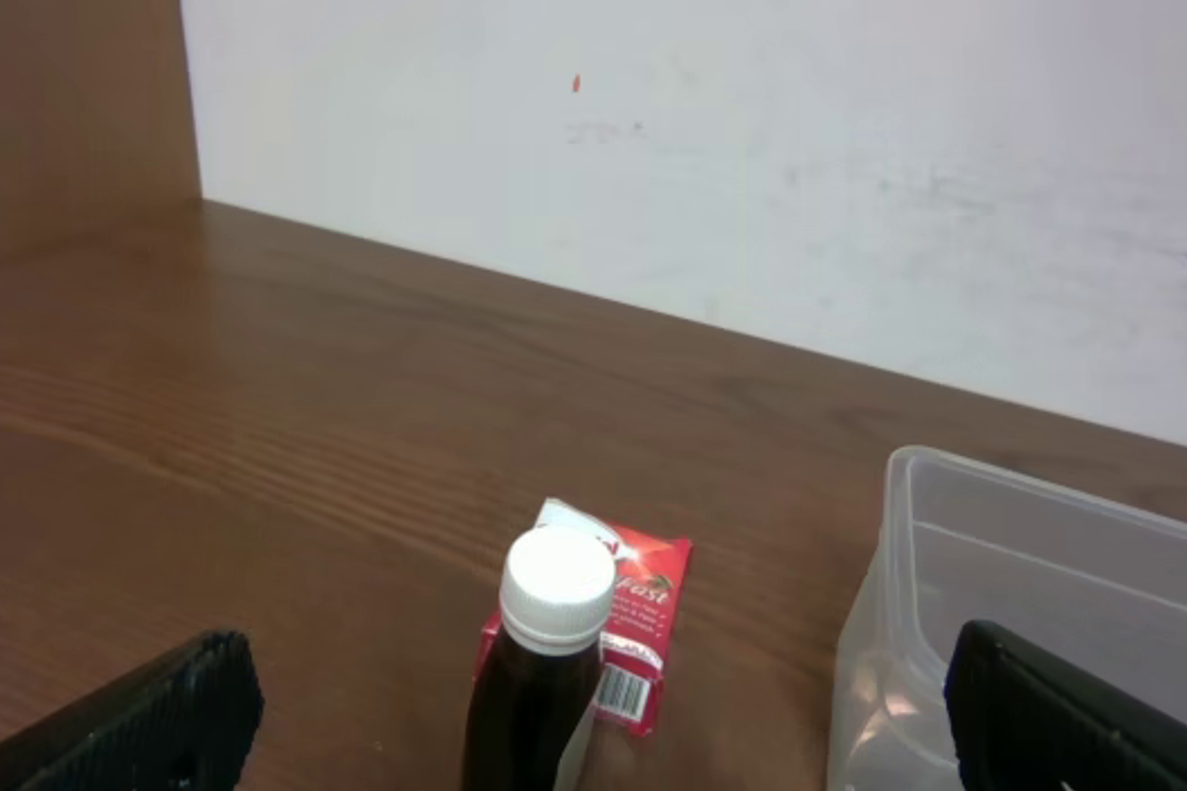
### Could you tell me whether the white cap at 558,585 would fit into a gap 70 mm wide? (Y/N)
Y

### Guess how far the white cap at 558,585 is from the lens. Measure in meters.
0.187 m

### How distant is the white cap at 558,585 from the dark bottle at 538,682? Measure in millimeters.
28 mm

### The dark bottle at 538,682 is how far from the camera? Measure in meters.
0.192 m

